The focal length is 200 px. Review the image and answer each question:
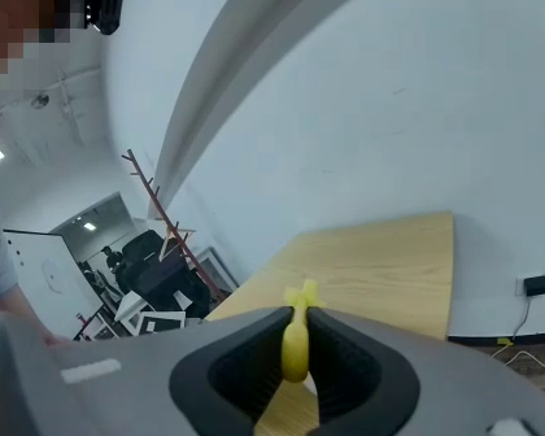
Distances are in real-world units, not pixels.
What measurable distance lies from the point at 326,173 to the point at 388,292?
0.412m

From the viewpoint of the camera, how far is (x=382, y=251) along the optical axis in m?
0.412

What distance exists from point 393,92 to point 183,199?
5.419 ft

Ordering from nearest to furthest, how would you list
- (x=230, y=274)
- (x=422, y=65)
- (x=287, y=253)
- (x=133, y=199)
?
(x=422, y=65) < (x=287, y=253) < (x=230, y=274) < (x=133, y=199)

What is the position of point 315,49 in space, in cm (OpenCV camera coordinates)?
(10.1, -44.4, 40.9)

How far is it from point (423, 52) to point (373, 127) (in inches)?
8.49

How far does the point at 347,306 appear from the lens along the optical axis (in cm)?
32.8

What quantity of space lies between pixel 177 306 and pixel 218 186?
3.243 ft

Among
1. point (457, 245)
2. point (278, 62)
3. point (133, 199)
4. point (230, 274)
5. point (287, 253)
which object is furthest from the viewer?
point (133, 199)

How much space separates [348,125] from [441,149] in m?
0.247

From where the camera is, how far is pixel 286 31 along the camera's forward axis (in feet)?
1.396

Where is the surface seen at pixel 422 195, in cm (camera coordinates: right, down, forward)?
(39.3, -5.9, 42.5)

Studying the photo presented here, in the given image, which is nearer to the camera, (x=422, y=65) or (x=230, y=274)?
(x=422, y=65)

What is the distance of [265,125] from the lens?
65.9cm

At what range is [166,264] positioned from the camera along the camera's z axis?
1.346m

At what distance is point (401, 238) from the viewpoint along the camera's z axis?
1.345ft

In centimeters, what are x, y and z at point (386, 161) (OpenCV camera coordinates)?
(29.8, -15.1, 45.2)

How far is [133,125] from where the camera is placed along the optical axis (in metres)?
1.244

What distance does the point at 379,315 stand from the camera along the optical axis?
27.0 centimetres

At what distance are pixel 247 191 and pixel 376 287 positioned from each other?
738mm

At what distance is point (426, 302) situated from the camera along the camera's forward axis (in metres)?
0.233

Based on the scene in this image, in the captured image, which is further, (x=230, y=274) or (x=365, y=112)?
(x=230, y=274)

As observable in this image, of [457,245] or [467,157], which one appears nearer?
[467,157]
